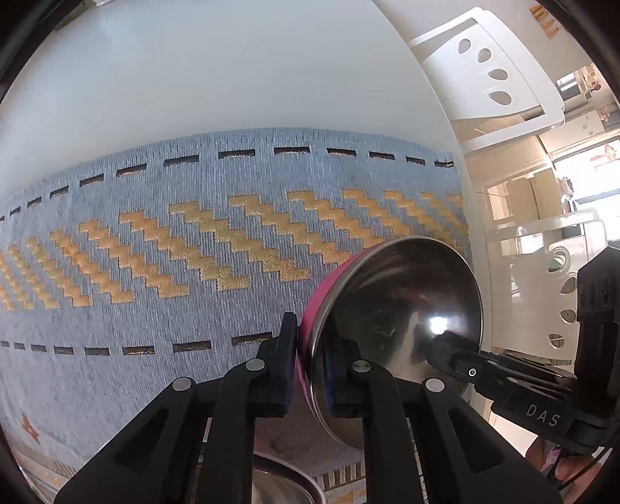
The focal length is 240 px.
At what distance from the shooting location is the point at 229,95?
15.7cm

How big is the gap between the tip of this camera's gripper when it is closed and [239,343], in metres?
0.051

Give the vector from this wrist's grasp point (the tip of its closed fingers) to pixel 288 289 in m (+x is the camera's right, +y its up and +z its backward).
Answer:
(-0.012, 0.013, -0.025)

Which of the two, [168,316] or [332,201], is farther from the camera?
[332,201]

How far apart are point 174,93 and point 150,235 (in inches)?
4.98

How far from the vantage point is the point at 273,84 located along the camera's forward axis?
0.170 m

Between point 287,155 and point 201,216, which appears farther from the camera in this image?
point 287,155

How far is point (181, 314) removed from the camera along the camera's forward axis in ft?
0.441

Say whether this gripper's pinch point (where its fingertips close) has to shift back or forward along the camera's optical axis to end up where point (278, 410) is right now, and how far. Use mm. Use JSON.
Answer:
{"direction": "back", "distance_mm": 65}

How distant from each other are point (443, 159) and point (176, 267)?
26.9 cm

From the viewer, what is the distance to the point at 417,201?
19.5cm

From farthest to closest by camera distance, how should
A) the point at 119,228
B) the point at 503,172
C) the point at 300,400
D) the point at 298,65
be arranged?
the point at 503,172 > the point at 298,65 > the point at 300,400 > the point at 119,228

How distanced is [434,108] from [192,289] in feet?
1.079

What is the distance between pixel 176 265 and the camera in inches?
5.37

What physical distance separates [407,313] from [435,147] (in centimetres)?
18.6

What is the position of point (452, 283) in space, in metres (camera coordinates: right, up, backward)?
(0.098, -0.019, -0.140)

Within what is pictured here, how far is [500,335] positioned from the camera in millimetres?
404

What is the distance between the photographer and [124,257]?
0.413 ft

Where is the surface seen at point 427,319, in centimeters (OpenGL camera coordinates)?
(8.3, -4.4, -14.8)

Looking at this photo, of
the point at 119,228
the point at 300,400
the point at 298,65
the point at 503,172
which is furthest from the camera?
the point at 503,172

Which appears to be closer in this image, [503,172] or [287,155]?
[287,155]

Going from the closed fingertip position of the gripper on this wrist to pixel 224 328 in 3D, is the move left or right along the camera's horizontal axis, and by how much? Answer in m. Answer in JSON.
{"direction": "left", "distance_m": 0.054}

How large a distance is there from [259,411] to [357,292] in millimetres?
97

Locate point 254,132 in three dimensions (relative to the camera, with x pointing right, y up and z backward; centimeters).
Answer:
(-4.1, 9.4, -16.0)

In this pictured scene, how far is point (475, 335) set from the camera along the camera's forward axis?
12.7cm

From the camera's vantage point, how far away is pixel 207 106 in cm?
15.2

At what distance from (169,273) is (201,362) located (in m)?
0.062
